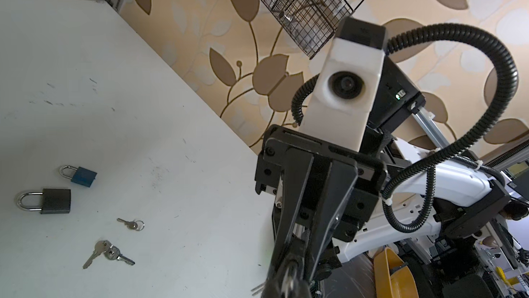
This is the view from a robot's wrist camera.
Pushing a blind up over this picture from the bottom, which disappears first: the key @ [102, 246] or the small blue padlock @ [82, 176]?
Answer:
the key
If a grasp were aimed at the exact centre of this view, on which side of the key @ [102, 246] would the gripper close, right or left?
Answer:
right
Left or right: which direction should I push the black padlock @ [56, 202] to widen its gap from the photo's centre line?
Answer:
left
